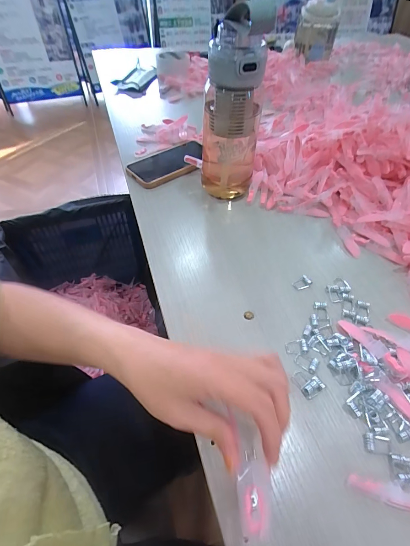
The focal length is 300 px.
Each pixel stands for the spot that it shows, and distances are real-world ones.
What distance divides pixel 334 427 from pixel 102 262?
3.693 feet

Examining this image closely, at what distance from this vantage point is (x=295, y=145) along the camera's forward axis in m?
0.48

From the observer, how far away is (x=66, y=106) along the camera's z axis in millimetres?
2043

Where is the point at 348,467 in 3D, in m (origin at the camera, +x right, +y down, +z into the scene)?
(0.122, 0.166, 0.246)

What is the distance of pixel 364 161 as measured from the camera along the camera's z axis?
17.59 inches

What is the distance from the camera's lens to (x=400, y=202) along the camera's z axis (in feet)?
1.37

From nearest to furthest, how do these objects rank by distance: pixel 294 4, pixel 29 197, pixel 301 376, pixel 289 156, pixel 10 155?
1. pixel 301 376
2. pixel 289 156
3. pixel 294 4
4. pixel 29 197
5. pixel 10 155

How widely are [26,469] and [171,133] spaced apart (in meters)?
0.58

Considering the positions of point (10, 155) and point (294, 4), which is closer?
point (294, 4)

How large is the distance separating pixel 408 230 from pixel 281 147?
0.765 feet

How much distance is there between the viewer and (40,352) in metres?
0.29

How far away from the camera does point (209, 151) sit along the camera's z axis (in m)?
0.48

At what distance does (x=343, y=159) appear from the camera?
46.8 cm

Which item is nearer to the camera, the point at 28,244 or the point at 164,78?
the point at 164,78

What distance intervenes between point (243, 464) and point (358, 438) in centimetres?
13.1

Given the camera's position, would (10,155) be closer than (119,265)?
No

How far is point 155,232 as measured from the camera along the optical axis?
44.5 cm

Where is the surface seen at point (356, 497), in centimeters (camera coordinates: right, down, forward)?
(12.1, 18.1, 23.2)

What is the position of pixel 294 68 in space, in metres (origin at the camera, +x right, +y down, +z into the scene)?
(0.232, -0.533, 0.800)

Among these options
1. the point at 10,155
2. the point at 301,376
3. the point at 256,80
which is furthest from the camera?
the point at 10,155

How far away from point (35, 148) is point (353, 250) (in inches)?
85.64

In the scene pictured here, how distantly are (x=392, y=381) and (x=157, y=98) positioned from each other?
77.8 centimetres

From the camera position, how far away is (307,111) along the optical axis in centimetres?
65.1
